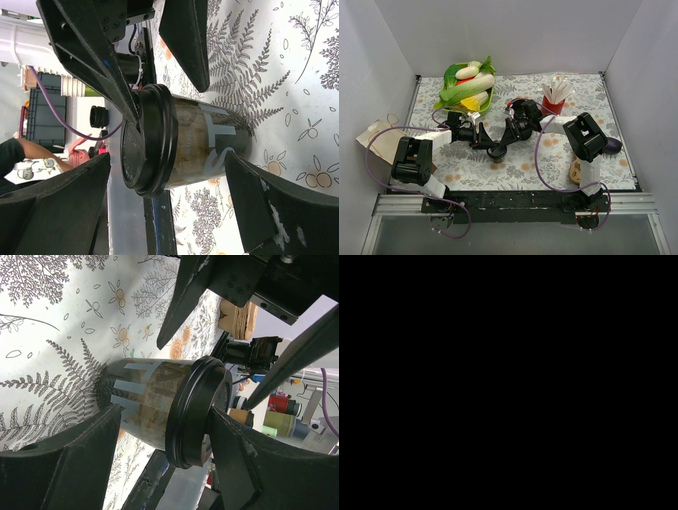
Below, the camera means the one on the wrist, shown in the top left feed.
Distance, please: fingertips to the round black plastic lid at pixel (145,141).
~0.026 m

